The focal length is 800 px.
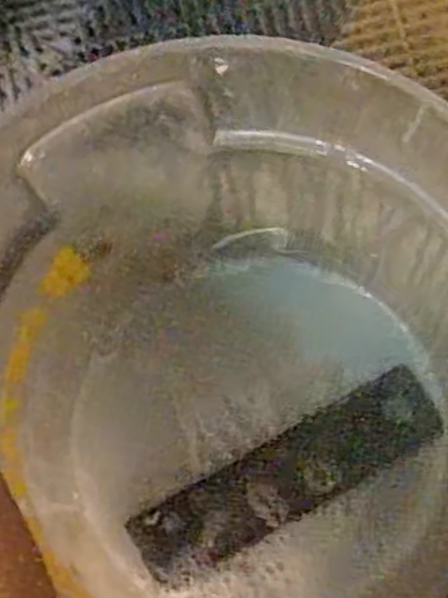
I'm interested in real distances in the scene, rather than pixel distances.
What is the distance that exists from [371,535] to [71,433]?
220mm

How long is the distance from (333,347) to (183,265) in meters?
0.124

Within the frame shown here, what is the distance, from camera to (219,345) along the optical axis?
0.586m

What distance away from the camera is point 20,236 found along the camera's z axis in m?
0.437

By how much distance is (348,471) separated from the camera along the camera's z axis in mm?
530

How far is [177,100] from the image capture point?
0.410 m

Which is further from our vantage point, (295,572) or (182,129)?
(295,572)

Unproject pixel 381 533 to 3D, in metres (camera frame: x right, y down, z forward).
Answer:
(0.104, 0.156, 0.510)

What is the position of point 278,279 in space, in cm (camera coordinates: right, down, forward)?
(4.0, -1.4, 59.2)

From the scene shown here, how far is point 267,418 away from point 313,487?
0.060 m

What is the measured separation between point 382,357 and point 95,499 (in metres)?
0.223

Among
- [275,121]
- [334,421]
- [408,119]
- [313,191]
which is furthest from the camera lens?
[334,421]

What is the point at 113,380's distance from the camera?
57.5 centimetres

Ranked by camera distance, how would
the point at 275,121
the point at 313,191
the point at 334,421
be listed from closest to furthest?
the point at 275,121, the point at 313,191, the point at 334,421

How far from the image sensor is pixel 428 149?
0.383 meters

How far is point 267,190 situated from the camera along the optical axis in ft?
1.607

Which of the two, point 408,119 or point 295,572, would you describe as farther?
point 295,572

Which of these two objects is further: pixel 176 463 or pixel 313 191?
pixel 176 463

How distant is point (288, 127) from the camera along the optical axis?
429 millimetres

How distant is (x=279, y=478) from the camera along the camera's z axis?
538mm

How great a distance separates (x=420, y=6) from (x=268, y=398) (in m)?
0.362

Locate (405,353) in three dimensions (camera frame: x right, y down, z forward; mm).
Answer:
(126, 38, 543)

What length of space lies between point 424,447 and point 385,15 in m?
0.374
